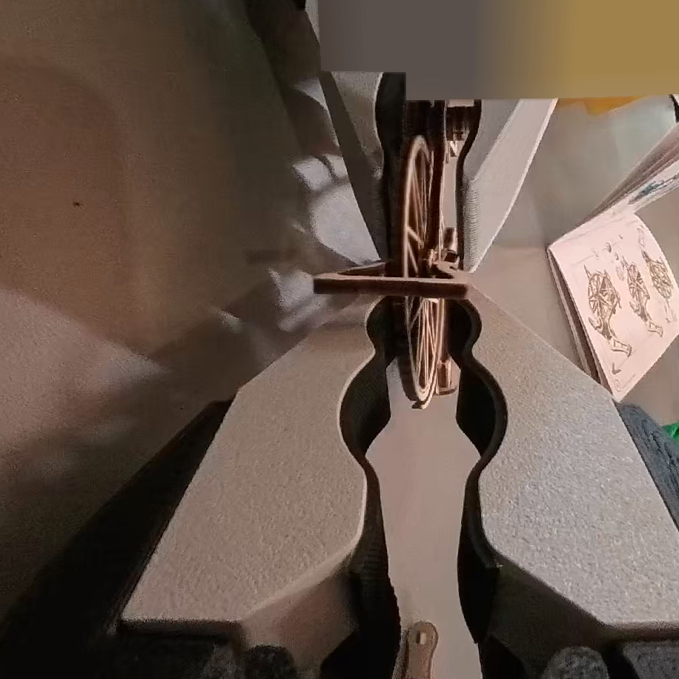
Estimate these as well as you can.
> For my depth test, please say which of the point at (287, 330) and the point at (234, 577) is the farther object.
point at (287, 330)
> Distance of the point at (166, 584) from the lens, in cm? Just the number.
7.2
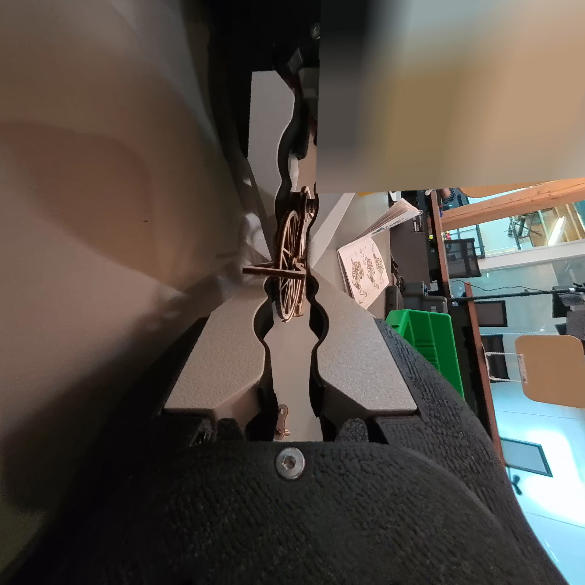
> For my depth test, please say which of the point at (9, 219) and the tan chair at (551, 370) is the farther object.
tan chair at (551, 370)
> Distance of the spoked wheel at (289, 253) from the lens, in cm? Just the number.
13.7
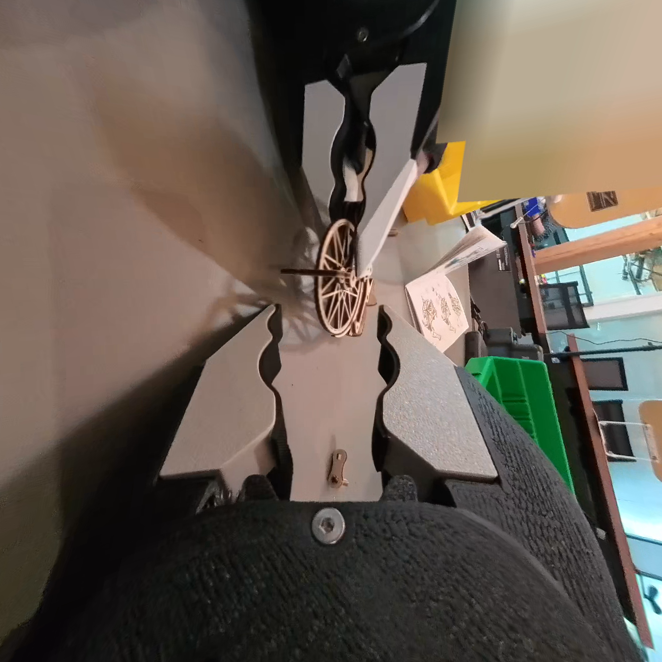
> For my depth test, please say which of the grey table at (106, 215) and the green bin at (520, 391) is the farther object.
green bin
> Distance of the point at (101, 371) from the lens, in cm? Just the number.
9.2
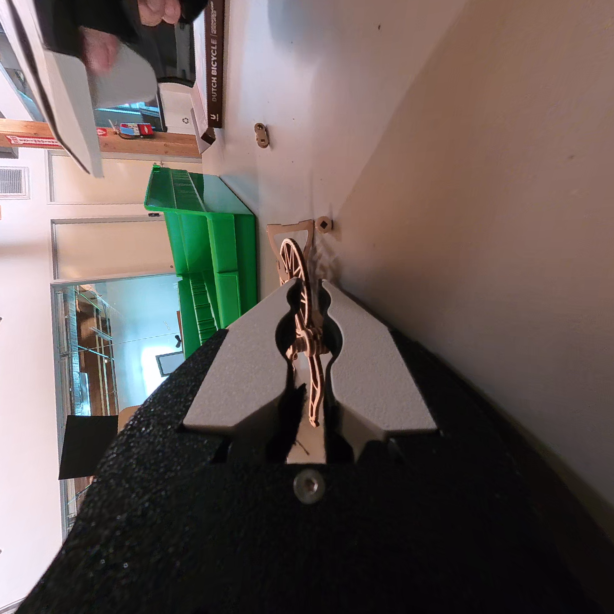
> For my depth test, please say which of the link at (261, 135) and the point at (75, 387) is the farther object.
point at (75, 387)
> Distance of the point at (72, 99) from the lens, in cm? Just the number.
14.1
